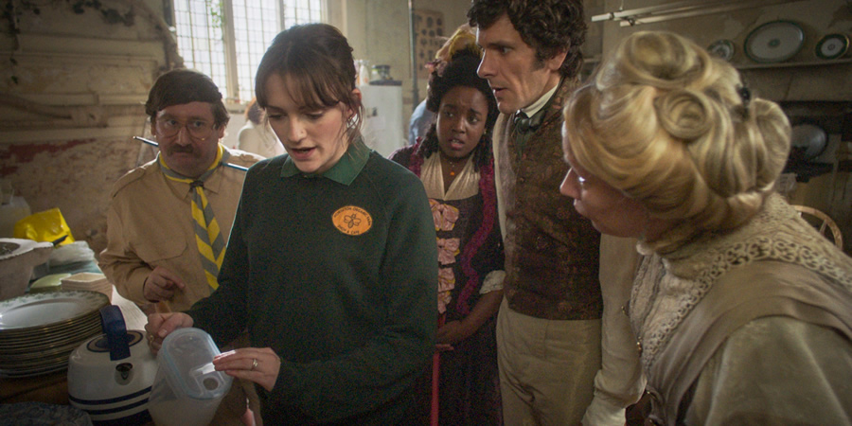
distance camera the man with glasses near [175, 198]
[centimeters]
~144 centimeters.
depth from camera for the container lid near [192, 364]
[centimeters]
~86 centimeters.
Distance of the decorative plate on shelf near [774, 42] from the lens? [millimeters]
~3755 millimeters.
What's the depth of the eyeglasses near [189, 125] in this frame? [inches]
~54 inches.
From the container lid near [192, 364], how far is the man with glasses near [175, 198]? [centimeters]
~72 centimeters.
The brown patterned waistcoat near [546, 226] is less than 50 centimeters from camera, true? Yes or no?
No.
